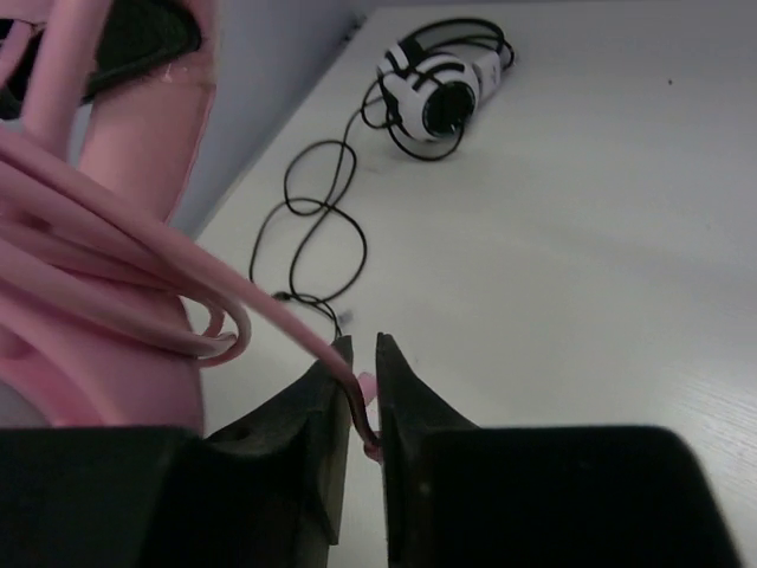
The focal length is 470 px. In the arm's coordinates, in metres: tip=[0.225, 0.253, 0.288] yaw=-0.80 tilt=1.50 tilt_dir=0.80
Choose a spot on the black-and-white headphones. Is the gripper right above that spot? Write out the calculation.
Black-and-white headphones: pixel (432, 89)
Where the gripper would land: (527, 501)
Gap right in the picture ≈ -0.006 m
Gap up in the picture ≈ 0.387 m
Picture right, in the arm's axes = (cos(yaw), sin(yaw)) = (cos(-0.80), sin(-0.80)) = (0.697, -0.717)
Picture up, in the arm's axes = (-sin(yaw), cos(yaw)) = (0.717, 0.697)
Move = gap right × picture right + gap up × picture up = -0.006 × (0.697, -0.717) + 0.387 × (0.717, 0.697) = (0.273, 0.274) m
New position = tip + move = (0.225, 0.253) + (0.273, 0.274) = (0.498, 0.527) m
Length of the move = √(0.273² + 0.274²) = 0.387 m
Lined up (within 0.02 m)? 0.387 ≥ 0.02, so no
